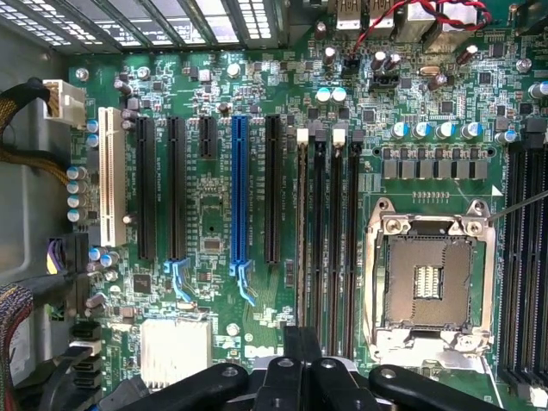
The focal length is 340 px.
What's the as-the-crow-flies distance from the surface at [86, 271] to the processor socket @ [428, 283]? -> The real-world distance between the surface at [86, 271] and the processor socket @ [428, 283] is approximately 218 mm.
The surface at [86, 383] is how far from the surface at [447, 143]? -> Straight-line distance, the surface at [447, 143] to the surface at [86, 383]: 281 mm.
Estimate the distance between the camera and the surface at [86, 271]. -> Along the camera's viewing axis, the surface at [86, 271] is 219 mm out.
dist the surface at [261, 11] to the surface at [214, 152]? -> The estimated distance from the surface at [214, 152] to the surface at [261, 11] is 83 mm.
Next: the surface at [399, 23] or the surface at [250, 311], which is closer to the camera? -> Between the surface at [399, 23] and the surface at [250, 311], the one closer to the camera is the surface at [399, 23].
